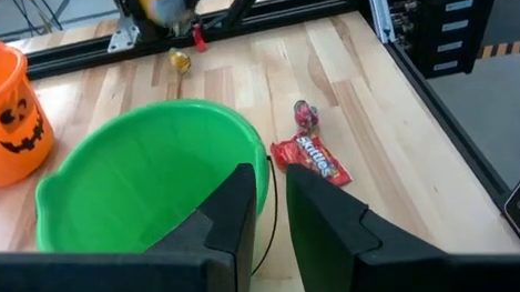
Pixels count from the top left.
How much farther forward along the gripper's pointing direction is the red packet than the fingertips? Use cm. Moving straight along its axis, the tool tip reaches the level of the red packet after 25.5 centimeters.
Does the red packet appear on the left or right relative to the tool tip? With respect to the fingers, the red packet is located on the right.
